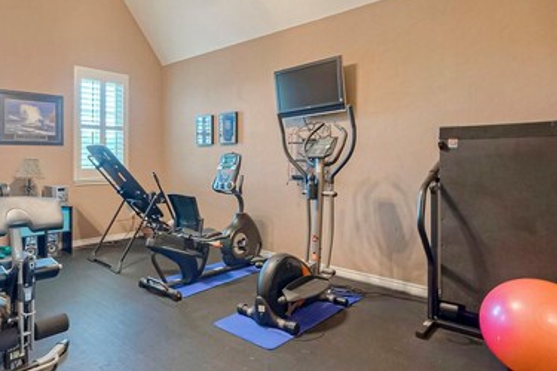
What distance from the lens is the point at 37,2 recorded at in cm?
465

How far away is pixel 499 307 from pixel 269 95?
138 inches

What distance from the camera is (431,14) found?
13.4 feet

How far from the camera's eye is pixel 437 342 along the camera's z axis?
3172 mm

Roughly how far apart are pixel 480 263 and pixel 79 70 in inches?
214

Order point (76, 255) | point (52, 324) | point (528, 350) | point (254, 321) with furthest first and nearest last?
point (76, 255), point (254, 321), point (528, 350), point (52, 324)

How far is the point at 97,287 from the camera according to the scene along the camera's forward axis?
374cm

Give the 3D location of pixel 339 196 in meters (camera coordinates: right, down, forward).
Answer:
(0.66, 0.12, 4.73)

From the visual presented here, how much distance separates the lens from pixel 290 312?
3.28m

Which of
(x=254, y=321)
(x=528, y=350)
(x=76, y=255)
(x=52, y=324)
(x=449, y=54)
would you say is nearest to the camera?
(x=52, y=324)

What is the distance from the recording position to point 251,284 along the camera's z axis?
426 cm

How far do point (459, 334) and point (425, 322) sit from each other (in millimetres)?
235

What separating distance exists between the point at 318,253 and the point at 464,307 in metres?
1.21

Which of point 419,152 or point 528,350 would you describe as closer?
point 528,350

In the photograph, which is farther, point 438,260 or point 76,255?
point 76,255

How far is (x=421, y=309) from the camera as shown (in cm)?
382

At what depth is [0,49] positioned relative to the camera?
4316 mm

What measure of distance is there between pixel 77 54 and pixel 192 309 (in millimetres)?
4229

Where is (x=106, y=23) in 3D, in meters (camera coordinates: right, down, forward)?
(-2.78, -2.62, 5.52)

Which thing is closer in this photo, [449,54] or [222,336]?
[222,336]

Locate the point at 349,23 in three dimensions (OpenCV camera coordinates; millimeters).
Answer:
(771, -1893, 4530)

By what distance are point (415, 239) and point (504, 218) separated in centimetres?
110

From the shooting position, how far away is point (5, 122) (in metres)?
4.42
